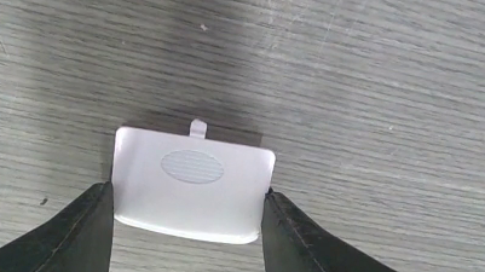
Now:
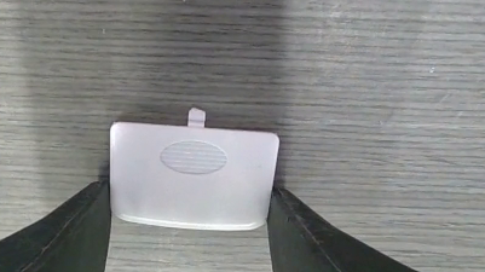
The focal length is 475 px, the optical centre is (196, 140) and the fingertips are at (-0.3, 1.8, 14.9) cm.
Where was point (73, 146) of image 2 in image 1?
[63, 143]
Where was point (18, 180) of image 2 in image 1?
out of view
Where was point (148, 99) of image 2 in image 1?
[147, 111]
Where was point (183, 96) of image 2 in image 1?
[180, 113]
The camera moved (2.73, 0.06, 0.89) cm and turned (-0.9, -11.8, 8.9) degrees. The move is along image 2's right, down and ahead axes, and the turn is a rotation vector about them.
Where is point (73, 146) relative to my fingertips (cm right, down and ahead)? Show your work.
Match in image 1: (63, 143)
Lens distortion: small
Without the rotation = (63, 143) rotated by (0.9, 11.8, -8.9) degrees = (165, 148)
Disparity in x = 165 - 73 = 92 px
Pixels from centre = 165 - 196 = -31 px
Depth = (focal length × move right - pixels from centre × move ahead) / disparity = (475 × 2.73 - (-31) × 0.89) / 92 = (1296.75 - (-27.59)) / 92 = 1324.34 / 92 = 14.4 cm
Right of the camera = (x - centre x) × depth / focal length = (73 - 196) × 14.4 / 475 = -3.7 cm
Down from the camera = (y - centre y) × depth / focal length = (146 - 140) × 14.4 / 475 = 0.2 cm
Offset = (right, down, depth) - fingertips = (-3.7, 0.2, 14.4) - (-0.3, 1.8, 14.9) = (-3.4, -1.6, -0.5) cm
If I closed now, would that point be between the fingertips? maybe
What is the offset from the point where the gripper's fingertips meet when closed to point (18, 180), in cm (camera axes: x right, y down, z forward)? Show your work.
Match in image 1: out of view, so can't triangulate
Depth ≈ 14.9 cm
Right of the camera = (x - centre x) × depth / focal length = (18 - 196) × 14.9 / 475 = -5.6 cm
Down from the camera = (y - centre y) × depth / focal length = (180 - 140) × 14.9 / 475 = 1.3 cm
Offset = (right, down, depth) - fingertips = (-5.6, 1.3, 14.9) - (-0.3, 1.8, 14.9) = (-5.3, -0.5, 0.0) cm
If I closed now, would that point be between the fingertips? no
